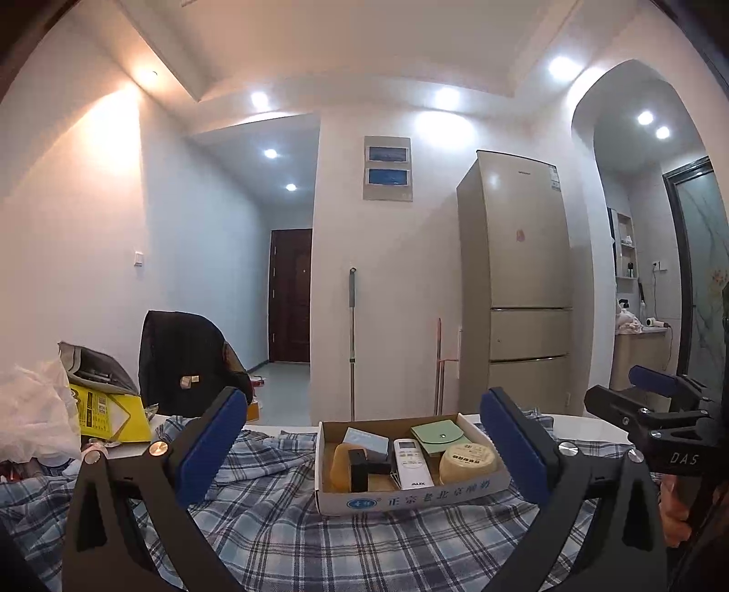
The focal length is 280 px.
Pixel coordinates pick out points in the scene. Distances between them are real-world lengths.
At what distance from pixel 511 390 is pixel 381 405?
0.811 meters

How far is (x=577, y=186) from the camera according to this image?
1292 mm

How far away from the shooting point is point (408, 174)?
1705 millimetres

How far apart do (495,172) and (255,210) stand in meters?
3.426

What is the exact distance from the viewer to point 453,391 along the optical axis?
1.682m

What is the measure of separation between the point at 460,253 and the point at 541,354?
32.16 inches

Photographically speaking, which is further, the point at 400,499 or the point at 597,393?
the point at 400,499

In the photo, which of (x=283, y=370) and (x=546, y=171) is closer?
(x=546, y=171)

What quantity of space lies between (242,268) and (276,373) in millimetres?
1520

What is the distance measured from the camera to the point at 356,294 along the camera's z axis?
1712 millimetres

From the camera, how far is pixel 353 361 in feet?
5.486

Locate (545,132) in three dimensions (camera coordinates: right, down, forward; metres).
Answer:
(1.392, -1.347, 1.503)

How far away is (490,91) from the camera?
55.18 inches

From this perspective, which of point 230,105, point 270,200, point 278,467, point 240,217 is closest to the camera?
point 278,467

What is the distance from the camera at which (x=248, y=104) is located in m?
1.606

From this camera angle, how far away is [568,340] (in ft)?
3.896

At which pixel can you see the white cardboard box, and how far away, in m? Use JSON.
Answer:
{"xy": [413, 494], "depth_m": 0.249}

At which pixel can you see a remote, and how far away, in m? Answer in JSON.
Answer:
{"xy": [413, 462], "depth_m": 0.337}

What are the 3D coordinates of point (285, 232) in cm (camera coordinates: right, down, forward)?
(-130.2, -123.3, 438.6)
